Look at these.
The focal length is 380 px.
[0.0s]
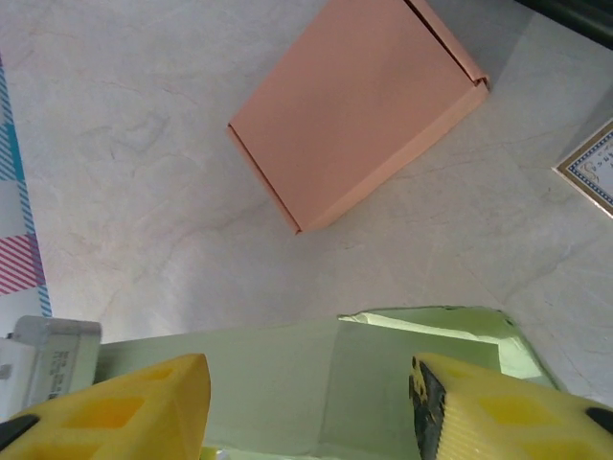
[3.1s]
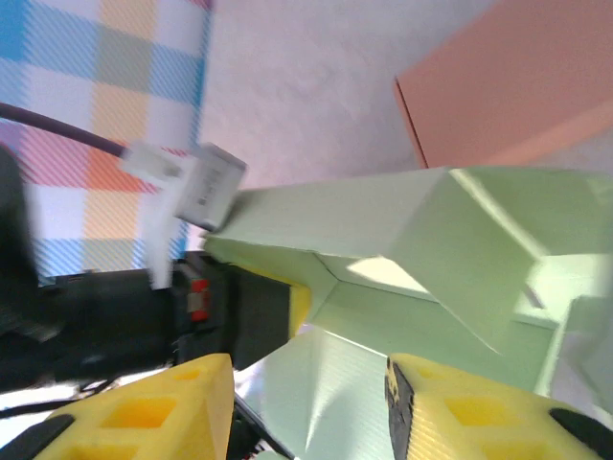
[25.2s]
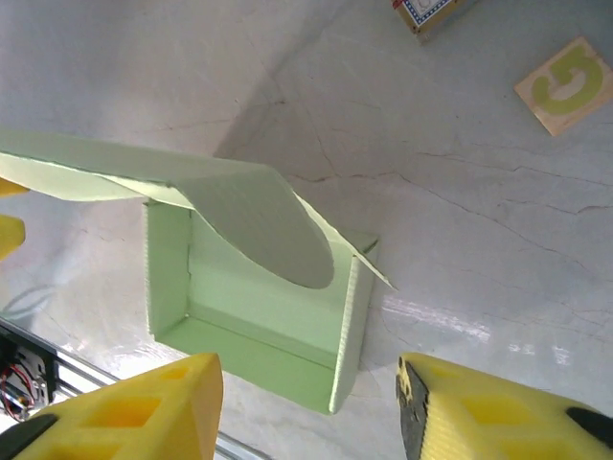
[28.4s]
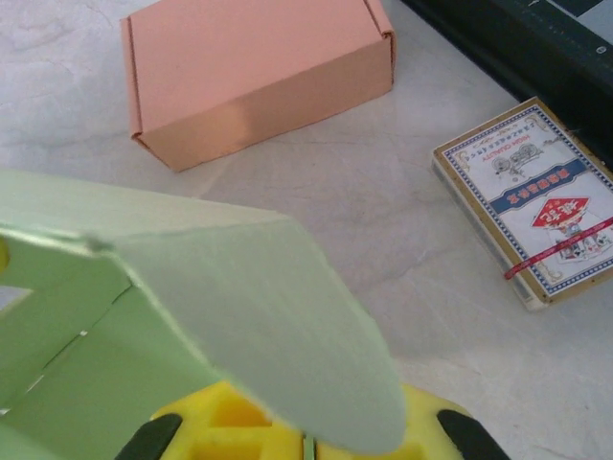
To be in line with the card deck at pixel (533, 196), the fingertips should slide 103 mm right.
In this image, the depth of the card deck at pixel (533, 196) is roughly 169 mm.
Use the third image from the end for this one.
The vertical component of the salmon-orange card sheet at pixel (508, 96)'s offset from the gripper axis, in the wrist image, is 43 mm up.
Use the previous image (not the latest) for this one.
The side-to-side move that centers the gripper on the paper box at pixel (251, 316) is 41 mm left.
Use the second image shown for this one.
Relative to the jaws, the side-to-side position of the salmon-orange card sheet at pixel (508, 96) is 137 mm right.
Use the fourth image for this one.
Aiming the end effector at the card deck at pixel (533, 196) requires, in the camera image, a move up.
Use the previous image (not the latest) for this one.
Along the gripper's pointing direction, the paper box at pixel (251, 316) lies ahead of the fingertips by 160 mm.
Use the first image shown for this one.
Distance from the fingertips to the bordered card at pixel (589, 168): 196 mm.
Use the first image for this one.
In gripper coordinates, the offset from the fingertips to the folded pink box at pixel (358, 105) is 33 mm right, 39 mm up and 175 mm forward.
